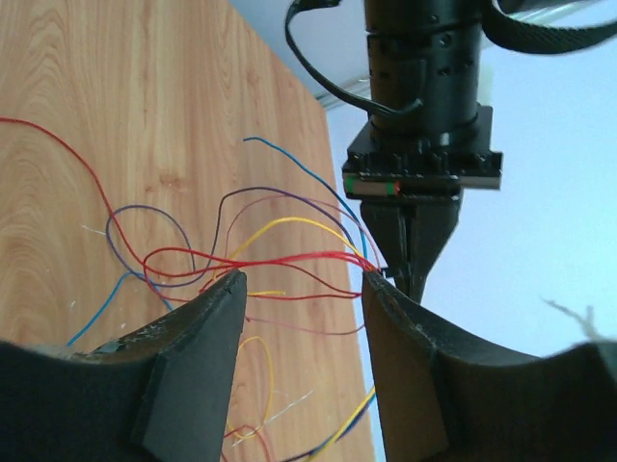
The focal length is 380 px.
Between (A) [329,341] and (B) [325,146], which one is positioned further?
(B) [325,146]

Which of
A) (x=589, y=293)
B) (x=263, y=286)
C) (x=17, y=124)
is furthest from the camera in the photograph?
(x=589, y=293)

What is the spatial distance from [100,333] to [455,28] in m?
0.278

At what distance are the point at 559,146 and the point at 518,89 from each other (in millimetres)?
131

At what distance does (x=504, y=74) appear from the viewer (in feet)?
2.225

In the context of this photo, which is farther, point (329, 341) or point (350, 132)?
point (350, 132)

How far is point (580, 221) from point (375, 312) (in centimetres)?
60.7

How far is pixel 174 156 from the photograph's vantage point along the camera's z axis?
362 mm

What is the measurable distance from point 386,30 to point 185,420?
17.7cm

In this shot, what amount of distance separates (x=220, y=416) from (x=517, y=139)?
0.698 meters

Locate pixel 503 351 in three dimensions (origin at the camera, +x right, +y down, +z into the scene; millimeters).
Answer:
(38, 24, 72)

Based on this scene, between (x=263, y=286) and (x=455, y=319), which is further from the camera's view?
(x=455, y=319)

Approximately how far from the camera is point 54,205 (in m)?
0.247

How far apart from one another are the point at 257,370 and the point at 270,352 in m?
0.031

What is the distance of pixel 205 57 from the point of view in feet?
1.476

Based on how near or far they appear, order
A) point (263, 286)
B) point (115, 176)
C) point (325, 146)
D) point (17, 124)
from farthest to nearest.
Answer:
point (325, 146)
point (263, 286)
point (115, 176)
point (17, 124)

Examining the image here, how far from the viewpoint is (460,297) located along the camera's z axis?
0.629 m

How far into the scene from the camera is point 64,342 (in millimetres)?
232

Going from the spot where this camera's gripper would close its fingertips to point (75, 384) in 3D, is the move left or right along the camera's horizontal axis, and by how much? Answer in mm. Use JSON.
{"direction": "left", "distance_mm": 19}

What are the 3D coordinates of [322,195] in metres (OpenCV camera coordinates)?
(0.030, -0.059, 0.674)

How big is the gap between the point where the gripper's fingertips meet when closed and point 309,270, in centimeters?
41.2

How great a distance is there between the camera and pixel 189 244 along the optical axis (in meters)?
0.351

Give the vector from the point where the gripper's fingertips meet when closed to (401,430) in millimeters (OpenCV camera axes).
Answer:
(30, 31, -57)

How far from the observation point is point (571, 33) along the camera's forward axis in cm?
15.8

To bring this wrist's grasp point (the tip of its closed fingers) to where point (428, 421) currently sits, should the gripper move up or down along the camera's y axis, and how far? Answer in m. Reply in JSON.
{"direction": "down", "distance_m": 0.019}

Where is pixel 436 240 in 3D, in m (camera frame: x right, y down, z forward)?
(0.070, 0.006, 0.202)

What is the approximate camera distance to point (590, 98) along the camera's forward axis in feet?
1.984
